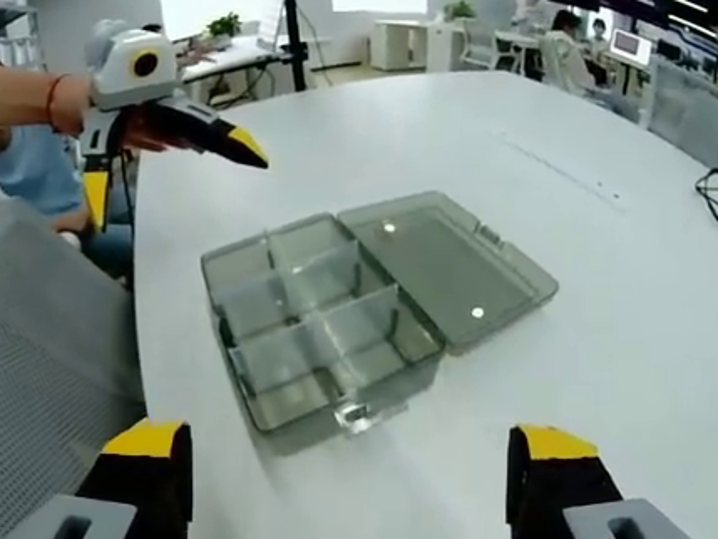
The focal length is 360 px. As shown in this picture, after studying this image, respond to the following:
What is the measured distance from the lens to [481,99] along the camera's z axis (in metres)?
0.741

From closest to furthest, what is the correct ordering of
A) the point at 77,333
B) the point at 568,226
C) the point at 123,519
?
the point at 123,519
the point at 77,333
the point at 568,226

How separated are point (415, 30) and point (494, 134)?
4423 millimetres

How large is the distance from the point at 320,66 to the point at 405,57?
1187 mm

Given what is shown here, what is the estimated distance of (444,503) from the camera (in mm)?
165

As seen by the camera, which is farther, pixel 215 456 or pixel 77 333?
pixel 77 333

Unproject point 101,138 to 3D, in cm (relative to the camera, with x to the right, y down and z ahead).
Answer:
(-21.1, -10.9, 22.0)

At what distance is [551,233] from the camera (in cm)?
34.5

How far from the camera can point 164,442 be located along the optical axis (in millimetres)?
117

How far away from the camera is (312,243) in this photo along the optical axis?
300mm

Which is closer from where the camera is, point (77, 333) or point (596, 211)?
point (77, 333)

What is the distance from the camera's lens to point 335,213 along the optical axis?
0.381 m

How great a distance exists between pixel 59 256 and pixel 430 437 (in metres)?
0.321

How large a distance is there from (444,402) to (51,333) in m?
0.291

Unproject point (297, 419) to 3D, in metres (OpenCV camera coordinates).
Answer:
(-0.030, 0.074, 0.163)

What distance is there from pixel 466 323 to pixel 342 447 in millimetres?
114

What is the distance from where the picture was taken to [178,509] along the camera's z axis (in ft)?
0.312

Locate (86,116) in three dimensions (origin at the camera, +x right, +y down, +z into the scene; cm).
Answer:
(-24.0, -13.7, 22.3)

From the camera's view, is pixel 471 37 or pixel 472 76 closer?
pixel 472 76

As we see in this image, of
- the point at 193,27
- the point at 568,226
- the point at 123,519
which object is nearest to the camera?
the point at 123,519

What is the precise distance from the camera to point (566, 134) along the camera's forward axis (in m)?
0.585

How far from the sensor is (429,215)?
330mm

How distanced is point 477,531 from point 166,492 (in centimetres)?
16.1
